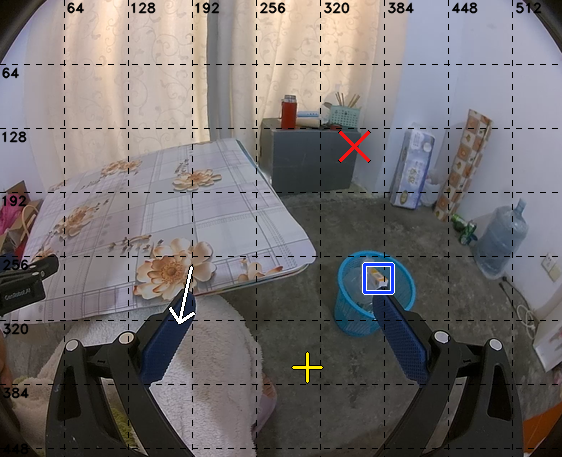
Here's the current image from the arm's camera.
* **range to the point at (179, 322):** 3 in.
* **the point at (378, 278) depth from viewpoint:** 22 in.
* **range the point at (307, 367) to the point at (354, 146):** 45 in.
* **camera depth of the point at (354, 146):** 46 in.
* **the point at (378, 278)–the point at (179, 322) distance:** 22 in.
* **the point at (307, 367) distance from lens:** 21 in.
